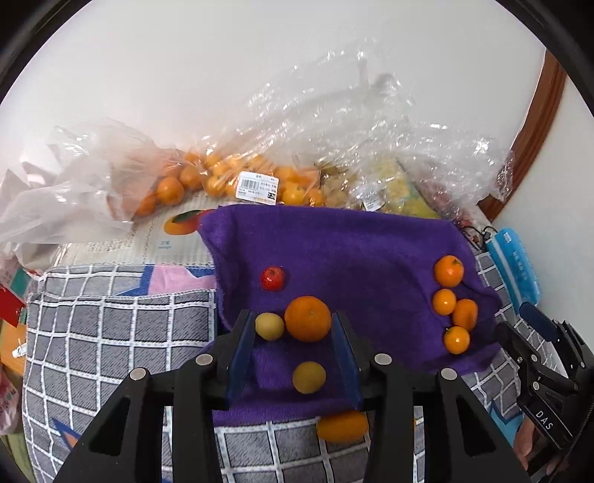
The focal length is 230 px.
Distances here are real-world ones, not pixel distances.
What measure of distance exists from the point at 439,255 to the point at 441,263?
0.147ft

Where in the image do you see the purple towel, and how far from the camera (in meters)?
[353,253], 0.271 meters

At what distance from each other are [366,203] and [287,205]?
0.114m

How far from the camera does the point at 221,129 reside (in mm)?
263

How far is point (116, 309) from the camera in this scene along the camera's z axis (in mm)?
180

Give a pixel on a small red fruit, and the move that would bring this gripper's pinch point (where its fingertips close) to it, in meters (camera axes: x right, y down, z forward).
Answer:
(273, 278), offset (-0.018, -0.016, 0.084)

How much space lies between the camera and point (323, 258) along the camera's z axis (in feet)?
0.852

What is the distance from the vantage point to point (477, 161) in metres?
0.205

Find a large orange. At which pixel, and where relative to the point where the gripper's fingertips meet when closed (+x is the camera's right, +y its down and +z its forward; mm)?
(308, 318), offset (13, 15, 54)

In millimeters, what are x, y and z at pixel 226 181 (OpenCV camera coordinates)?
(-89, -104, 286)

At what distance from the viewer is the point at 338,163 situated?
302 mm

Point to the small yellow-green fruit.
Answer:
(269, 326)

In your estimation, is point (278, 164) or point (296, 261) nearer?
point (296, 261)

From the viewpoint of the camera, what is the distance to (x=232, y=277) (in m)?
0.206

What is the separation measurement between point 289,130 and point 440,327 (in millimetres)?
310

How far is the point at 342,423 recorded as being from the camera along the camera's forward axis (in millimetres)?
140

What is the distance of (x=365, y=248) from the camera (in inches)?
10.96

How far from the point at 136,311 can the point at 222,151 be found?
22.3cm

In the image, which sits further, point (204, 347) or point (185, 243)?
point (185, 243)

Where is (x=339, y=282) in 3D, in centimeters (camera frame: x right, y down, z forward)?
(5.0, 2.6, 24.3)

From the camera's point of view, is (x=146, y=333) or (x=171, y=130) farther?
(x=171, y=130)

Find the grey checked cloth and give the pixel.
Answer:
(111,327)
